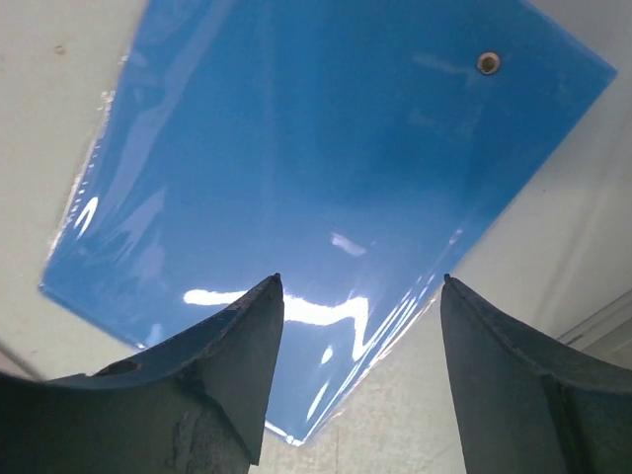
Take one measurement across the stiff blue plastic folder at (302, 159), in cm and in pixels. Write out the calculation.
Physical size ≈ 16.4 cm
Edge pixels: (128, 54), (462, 255)
Size in pixels = √((462 - 128)² + (255 - 54)²) = 390 px
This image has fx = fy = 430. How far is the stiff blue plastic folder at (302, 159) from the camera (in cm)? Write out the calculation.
Depth = focal length · physical size / size in pixels = 430 · 16.4 / 390 = 18.1 cm
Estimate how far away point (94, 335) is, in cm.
22.2
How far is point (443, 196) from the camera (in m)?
0.179
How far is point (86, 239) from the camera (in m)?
0.203
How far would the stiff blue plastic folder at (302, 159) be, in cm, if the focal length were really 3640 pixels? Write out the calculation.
Depth = focal length · physical size / size in pixels = 3640 · 16.4 / 390 = 153.1 cm
